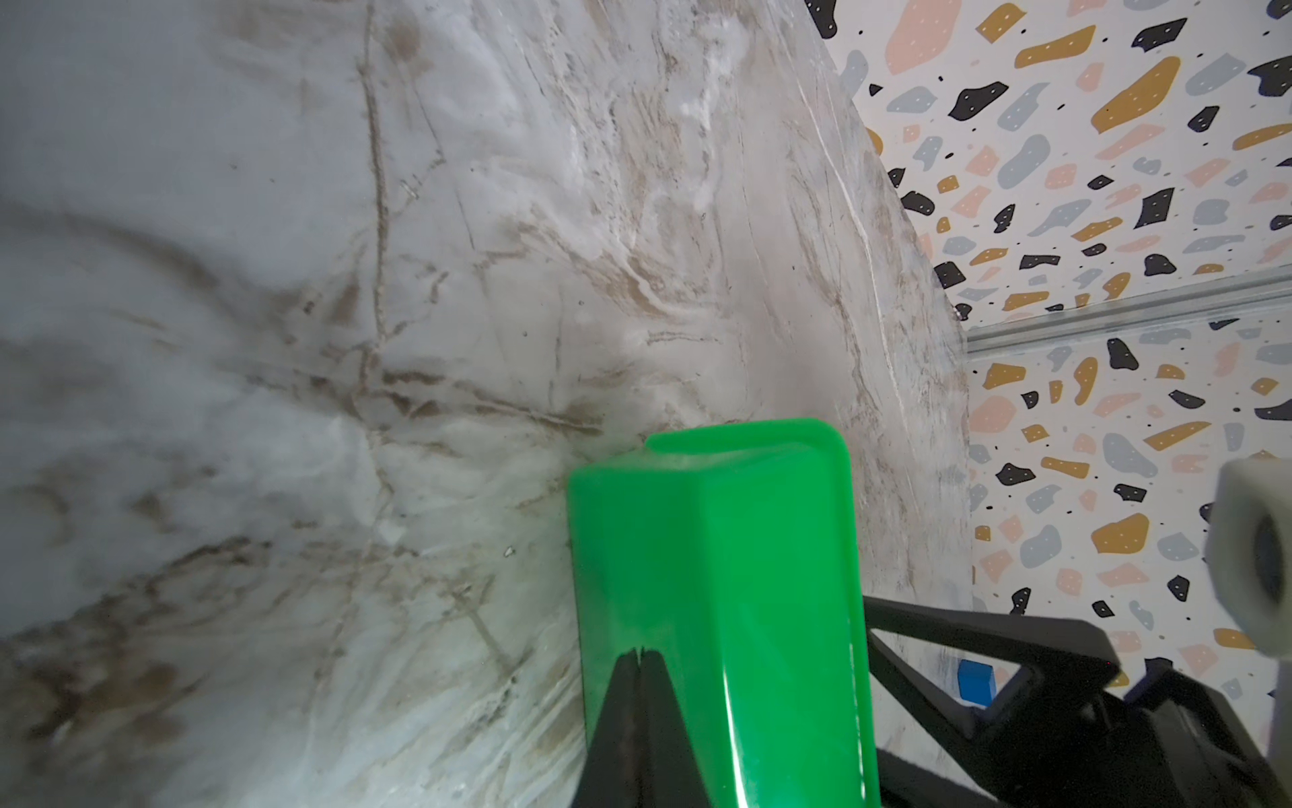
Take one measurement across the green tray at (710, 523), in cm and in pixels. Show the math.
Real size ≈ 8.9 cm
Opposite edges: (580, 636), (862, 611)
Size in the image = √((862 - 580)² + (636 - 611)²) = 283 px
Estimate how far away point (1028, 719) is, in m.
0.148
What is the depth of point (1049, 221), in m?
0.533
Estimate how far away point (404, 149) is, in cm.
13.4
